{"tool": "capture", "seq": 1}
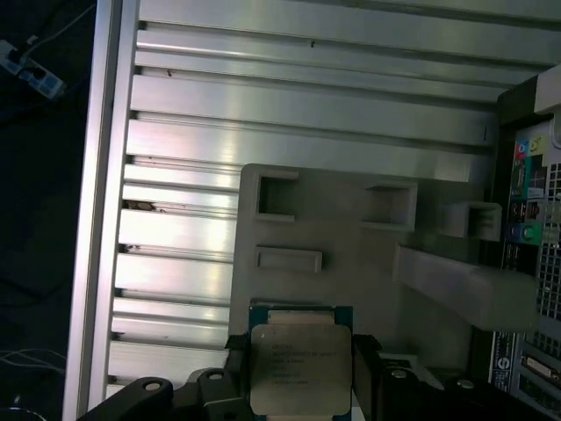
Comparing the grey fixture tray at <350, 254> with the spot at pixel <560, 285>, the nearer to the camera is the spot at pixel <560, 285>.
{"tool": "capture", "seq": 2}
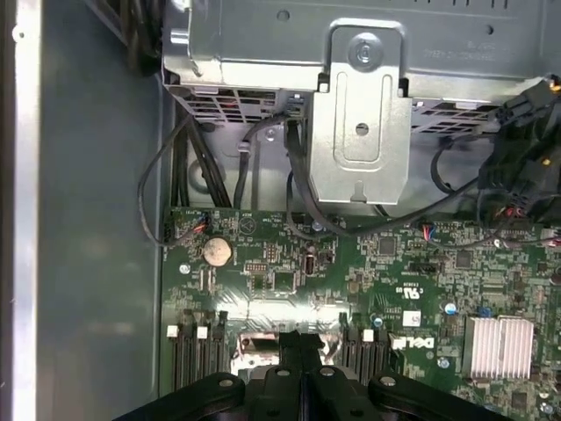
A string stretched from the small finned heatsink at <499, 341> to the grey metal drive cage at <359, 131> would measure 0.200 meters.
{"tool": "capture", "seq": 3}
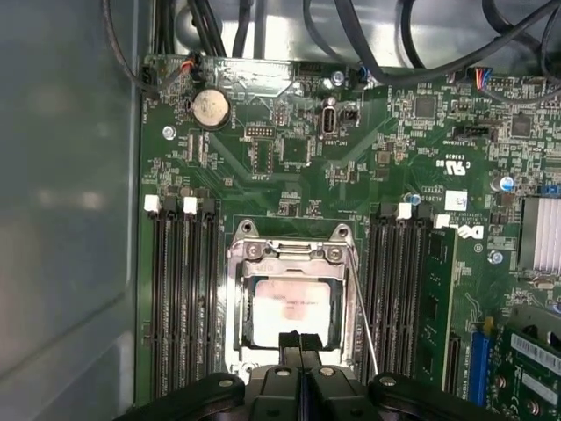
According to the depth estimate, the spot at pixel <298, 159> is 0.203 meters from the camera.
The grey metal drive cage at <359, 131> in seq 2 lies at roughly 0.174 meters from the camera.
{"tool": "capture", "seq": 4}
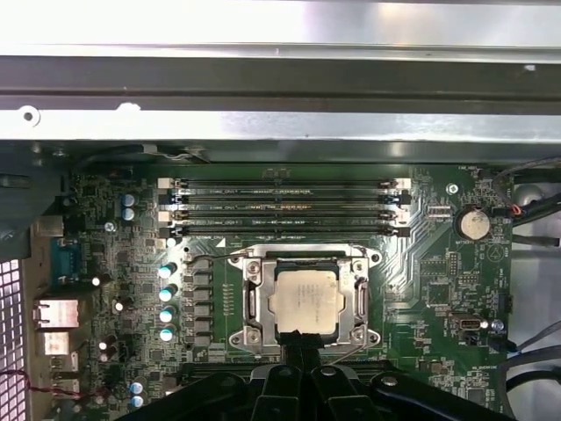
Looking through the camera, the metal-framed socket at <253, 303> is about 0.232 meters away.
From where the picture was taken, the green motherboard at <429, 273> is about 0.240 meters away.
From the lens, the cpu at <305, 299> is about 0.230 meters away.
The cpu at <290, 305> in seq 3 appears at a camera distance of 0.199 meters.
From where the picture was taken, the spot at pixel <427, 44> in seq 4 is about 0.250 meters away.
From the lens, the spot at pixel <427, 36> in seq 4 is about 0.250 meters away.
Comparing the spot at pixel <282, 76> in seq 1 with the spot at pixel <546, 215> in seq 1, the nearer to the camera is the spot at pixel <546, 215> in seq 1.
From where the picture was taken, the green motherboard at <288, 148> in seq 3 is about 0.203 meters away.
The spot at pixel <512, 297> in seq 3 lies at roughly 0.210 meters from the camera.
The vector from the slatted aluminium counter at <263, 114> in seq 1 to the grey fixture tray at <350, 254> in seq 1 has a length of 0.145 meters.
